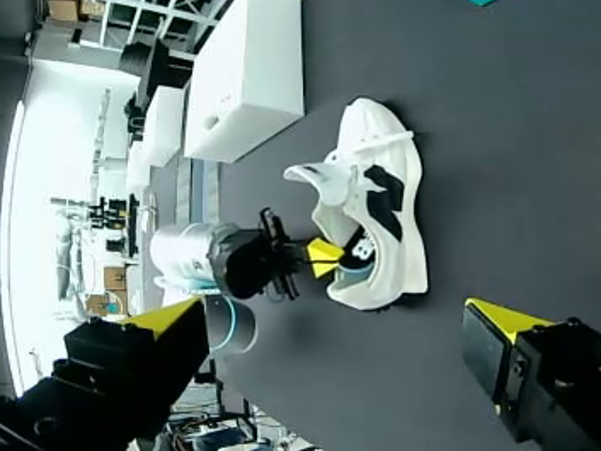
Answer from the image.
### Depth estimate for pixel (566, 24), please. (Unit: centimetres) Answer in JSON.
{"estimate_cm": 25.9}

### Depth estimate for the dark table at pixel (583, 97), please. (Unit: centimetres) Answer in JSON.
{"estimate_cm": 25.8}

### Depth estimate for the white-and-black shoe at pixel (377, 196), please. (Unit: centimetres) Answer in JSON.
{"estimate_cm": 42.1}

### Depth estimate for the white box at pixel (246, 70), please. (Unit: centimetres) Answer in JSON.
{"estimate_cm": 60.9}

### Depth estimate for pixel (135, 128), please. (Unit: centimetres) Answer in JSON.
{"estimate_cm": 365.7}

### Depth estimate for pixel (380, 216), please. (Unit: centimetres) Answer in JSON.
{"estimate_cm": 41.3}

